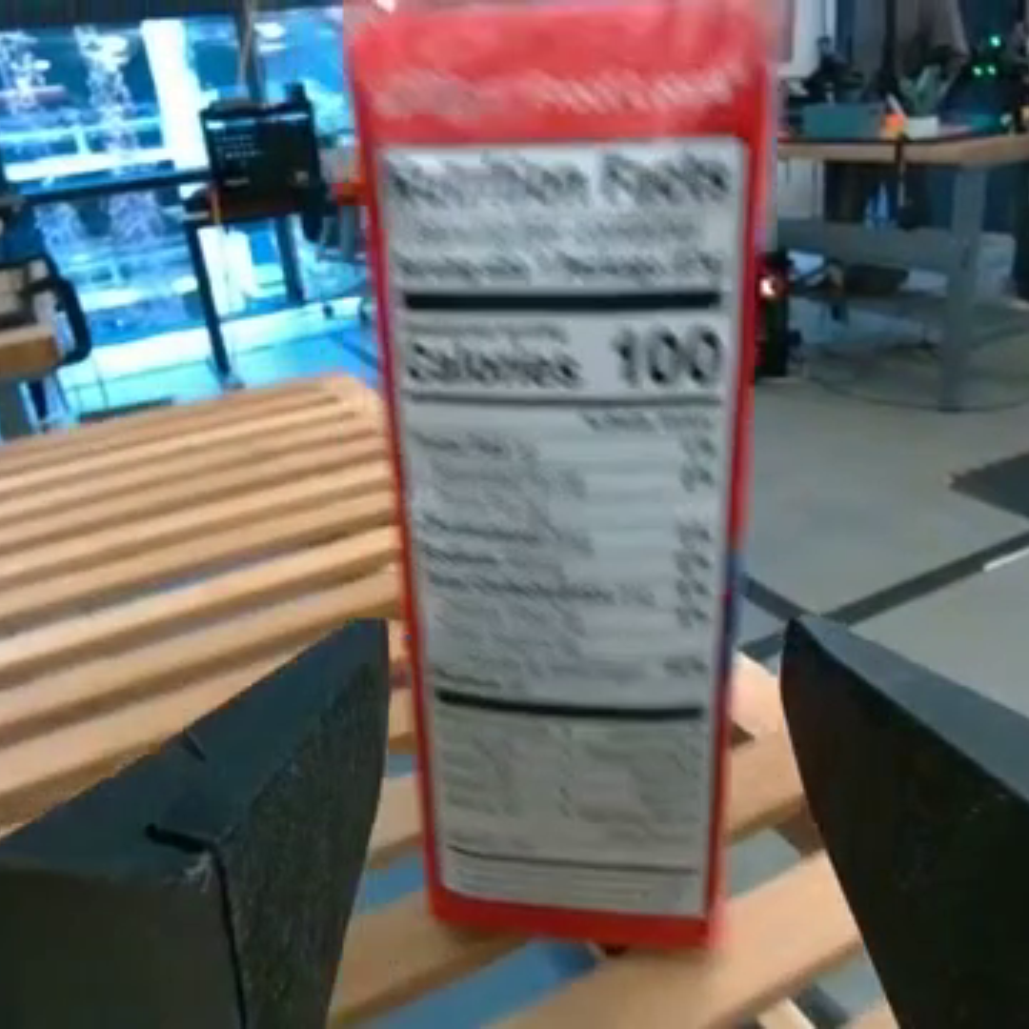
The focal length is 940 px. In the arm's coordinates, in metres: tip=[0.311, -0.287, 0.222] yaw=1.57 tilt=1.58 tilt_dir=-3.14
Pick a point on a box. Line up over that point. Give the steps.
Box: at (561, 461)
Where the gripper would land: (610, 669)
Offset right in the image ≈ -0.004 m
Offset up in the image ≈ 0.000 m
Image right, in the arm's axes = (cos(yaw), sin(yaw)) = (cos(1.57), sin(1.57)) = (0.001, 1.000)
Image up, in the arm's axes = (-sin(yaw), cos(yaw)) = (-1.000, 0.001)
Move = offset right * image right + offset up * image up = -0.004 * (0.001, 1.000) + 0.000 * (-1.000, 0.001) = (0.000, -0.004) m
Target = tip + move = (0.311, -0.287) + (0.000, -0.004) = (0.311, -0.291) m
Distance to move = sqrt(0.000^2 + (-0.004)^2) = 0.004 m
Lined up before the move (within 0.02 m)? 0.004 < 0.02, so yes
